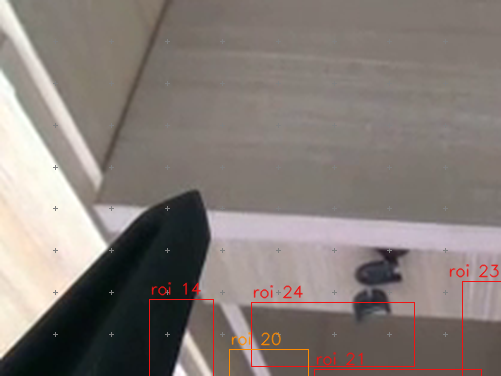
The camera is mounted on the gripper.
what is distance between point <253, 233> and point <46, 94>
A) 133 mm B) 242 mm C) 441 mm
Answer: A
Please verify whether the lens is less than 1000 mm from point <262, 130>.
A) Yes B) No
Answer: A
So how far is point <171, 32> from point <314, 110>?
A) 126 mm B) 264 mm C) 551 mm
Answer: A
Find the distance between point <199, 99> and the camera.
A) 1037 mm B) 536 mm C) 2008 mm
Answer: B
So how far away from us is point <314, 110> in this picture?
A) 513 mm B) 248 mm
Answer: A
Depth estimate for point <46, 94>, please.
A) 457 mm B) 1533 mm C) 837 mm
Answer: A
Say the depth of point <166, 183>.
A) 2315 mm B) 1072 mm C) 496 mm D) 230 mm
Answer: C
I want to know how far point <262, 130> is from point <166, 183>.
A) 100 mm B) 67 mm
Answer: B
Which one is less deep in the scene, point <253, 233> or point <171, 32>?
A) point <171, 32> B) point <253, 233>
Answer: B
